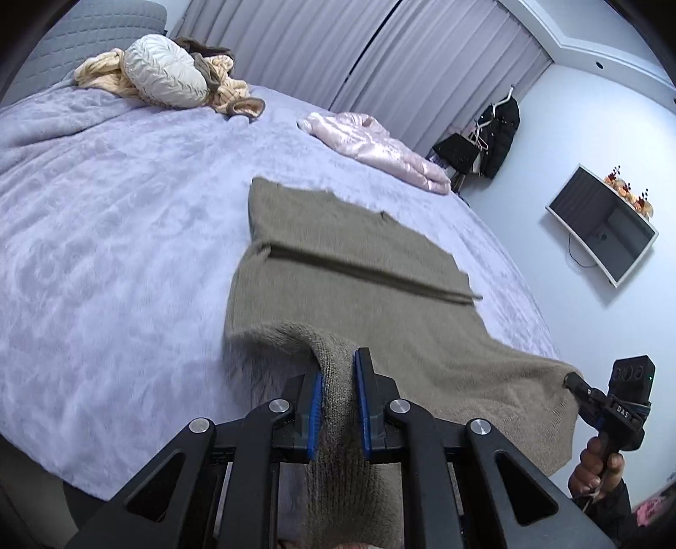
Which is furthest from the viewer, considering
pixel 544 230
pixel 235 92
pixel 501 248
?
pixel 544 230

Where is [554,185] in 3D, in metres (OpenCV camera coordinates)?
(1.457, -0.697, 1.222)

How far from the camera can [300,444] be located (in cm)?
6.6

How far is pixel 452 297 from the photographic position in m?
0.417

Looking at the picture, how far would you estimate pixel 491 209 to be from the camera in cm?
175.8

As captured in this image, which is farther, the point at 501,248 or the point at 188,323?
the point at 501,248

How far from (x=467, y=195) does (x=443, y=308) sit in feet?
6.852

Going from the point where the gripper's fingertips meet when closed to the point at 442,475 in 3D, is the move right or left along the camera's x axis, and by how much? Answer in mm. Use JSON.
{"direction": "right", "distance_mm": 26}

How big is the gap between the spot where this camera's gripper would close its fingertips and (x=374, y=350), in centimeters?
14.5

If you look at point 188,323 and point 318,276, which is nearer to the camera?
point 188,323

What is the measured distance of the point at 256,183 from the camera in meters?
0.386

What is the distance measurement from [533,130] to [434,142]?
89.4 centimetres

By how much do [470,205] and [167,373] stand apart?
7.678ft

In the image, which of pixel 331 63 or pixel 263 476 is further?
pixel 331 63

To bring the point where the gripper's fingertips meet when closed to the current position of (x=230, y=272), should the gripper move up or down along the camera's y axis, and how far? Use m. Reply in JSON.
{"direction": "up", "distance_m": 0.050}

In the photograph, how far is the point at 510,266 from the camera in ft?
2.589

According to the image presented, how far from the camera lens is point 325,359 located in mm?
113

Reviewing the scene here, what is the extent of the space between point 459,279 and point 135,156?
0.644m

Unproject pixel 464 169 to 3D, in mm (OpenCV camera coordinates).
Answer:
(967, -917, 1704)

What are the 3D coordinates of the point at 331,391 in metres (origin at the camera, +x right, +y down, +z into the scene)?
(-0.004, 0.044, 0.104)

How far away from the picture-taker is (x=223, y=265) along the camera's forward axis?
25.1 centimetres

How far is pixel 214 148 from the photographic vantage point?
40.2 centimetres

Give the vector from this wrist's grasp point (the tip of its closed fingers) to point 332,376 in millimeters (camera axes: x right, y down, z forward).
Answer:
(-3, 3, -23)

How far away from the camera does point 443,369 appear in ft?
0.917

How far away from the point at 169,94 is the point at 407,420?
2.794 ft

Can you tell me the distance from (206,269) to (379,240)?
295mm

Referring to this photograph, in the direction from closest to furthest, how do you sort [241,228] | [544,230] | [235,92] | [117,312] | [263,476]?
[263,476] → [117,312] → [241,228] → [235,92] → [544,230]
